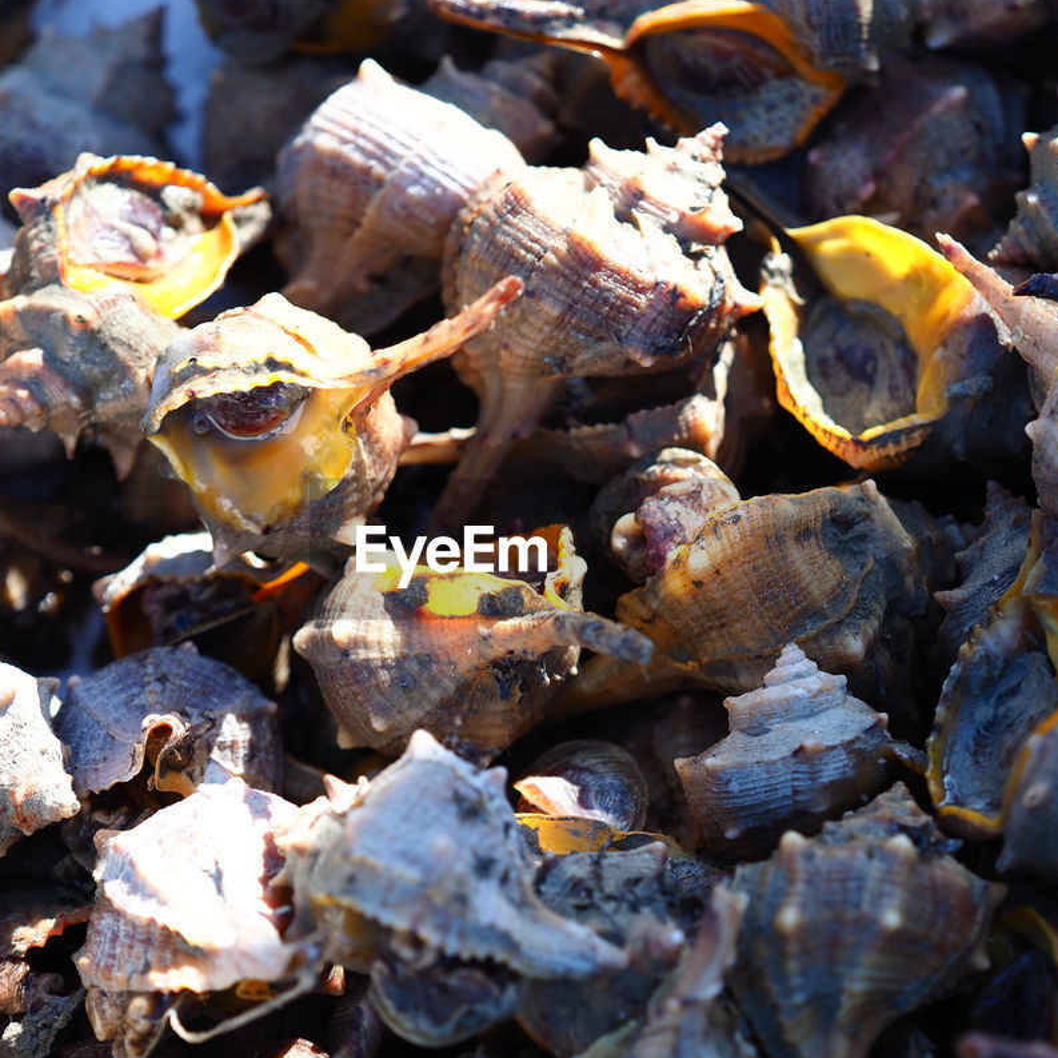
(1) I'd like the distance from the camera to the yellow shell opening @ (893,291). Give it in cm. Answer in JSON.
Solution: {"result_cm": 27.1}
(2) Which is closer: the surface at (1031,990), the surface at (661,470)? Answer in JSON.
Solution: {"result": "surface at (1031,990)"}
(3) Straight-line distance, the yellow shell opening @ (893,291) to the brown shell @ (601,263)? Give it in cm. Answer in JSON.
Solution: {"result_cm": 4.5}
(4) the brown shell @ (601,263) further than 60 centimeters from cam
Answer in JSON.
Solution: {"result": false}
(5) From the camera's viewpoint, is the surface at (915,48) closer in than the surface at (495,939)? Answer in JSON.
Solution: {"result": false}
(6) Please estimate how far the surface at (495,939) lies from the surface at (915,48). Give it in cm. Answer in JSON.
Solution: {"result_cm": 15.2}
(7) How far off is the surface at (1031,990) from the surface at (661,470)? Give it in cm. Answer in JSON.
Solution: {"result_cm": 8.3}
